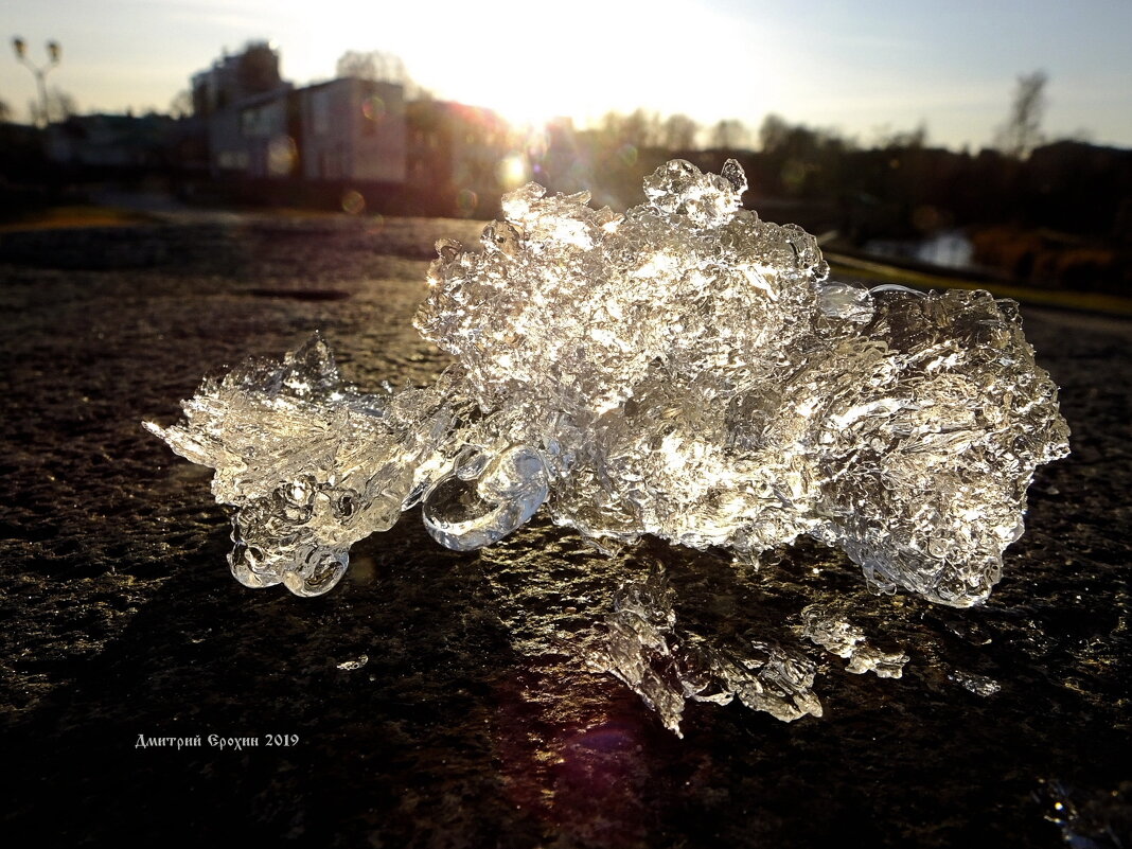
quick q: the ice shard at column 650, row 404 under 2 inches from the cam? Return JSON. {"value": false}
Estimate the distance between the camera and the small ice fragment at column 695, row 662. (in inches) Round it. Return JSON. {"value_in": 4}
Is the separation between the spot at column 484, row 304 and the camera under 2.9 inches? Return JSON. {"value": false}
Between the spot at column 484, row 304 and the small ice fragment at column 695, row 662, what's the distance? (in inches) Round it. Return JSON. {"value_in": 2}
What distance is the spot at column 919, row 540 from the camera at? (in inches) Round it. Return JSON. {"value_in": 5}
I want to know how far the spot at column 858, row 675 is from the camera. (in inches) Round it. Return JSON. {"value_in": 4}
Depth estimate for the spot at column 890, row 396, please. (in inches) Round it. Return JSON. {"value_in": 5}
